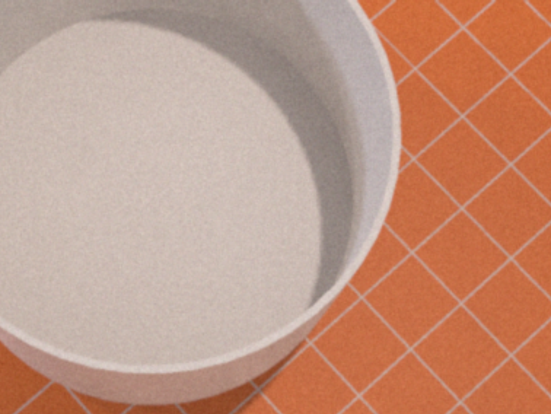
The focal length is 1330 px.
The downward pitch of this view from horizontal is 73°.
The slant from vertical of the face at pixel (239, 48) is 90°.
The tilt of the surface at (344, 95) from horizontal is 89°.
